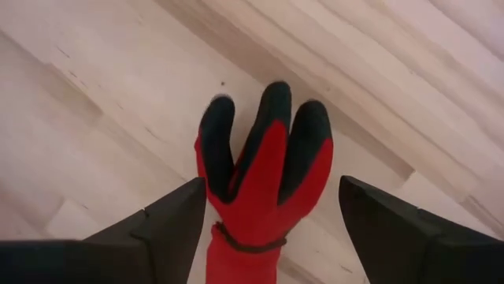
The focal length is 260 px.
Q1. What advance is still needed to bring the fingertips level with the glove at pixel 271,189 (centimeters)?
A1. 4.5 centimeters.

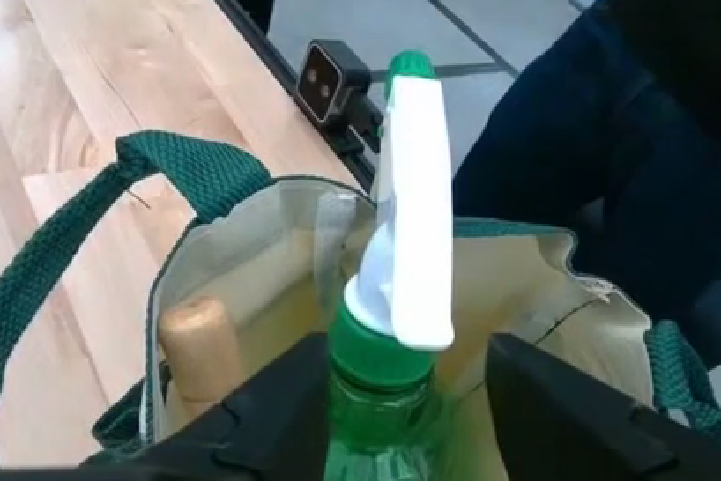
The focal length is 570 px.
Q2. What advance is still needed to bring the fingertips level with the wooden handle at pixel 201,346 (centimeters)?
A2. 1.6 centimeters.

